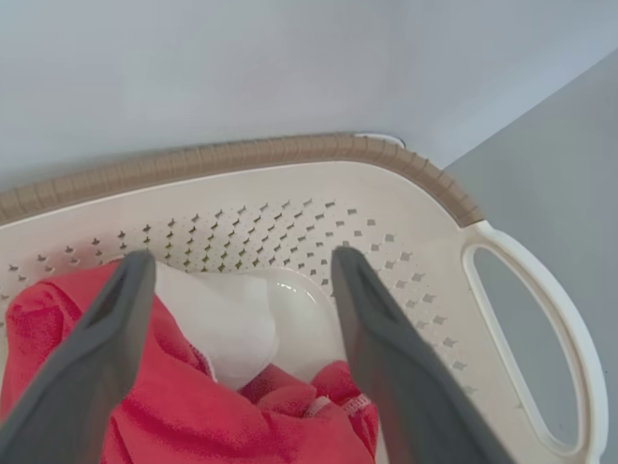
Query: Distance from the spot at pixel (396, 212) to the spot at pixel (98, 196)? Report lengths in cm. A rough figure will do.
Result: Approx. 14 centimetres
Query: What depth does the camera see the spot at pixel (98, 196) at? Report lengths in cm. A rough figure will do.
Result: Approx. 19 centimetres
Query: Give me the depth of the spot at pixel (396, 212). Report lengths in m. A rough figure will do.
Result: Approx. 0.22 metres
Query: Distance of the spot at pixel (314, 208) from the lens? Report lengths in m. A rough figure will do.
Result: Approx. 0.24 metres
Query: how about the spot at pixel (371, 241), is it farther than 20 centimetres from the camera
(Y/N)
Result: Y
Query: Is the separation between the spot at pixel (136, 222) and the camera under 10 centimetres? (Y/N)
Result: N
